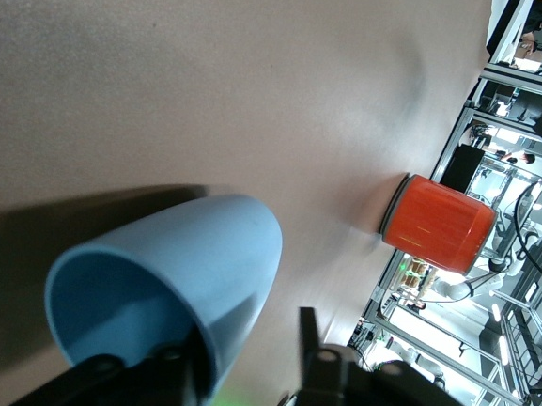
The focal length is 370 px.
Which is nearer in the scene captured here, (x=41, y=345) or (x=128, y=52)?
(x=128, y=52)

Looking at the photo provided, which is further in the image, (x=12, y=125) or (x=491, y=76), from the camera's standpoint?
(x=491, y=76)

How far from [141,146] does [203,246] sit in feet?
0.179

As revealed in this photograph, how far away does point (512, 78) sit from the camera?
1.110 m

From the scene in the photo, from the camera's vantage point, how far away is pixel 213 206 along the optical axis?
174mm

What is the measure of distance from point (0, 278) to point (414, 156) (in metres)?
0.822

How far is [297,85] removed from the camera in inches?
10.03

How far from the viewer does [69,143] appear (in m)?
0.130

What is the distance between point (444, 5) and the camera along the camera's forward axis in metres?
0.486

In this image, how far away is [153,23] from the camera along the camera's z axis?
138 millimetres

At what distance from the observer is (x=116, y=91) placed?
13.7cm

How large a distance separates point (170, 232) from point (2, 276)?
0.061 m

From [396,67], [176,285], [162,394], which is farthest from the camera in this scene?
[396,67]

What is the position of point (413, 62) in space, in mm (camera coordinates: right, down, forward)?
(191, -188, 480)

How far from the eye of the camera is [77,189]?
14.1 cm

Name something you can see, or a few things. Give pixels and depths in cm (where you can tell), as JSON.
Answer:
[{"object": "cup", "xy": [167, 285]}, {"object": "orange can", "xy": [439, 222], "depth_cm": 75.9}]

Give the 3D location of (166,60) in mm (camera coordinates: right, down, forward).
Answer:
(-43, -58, 150)

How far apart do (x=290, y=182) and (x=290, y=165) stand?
2.0 centimetres
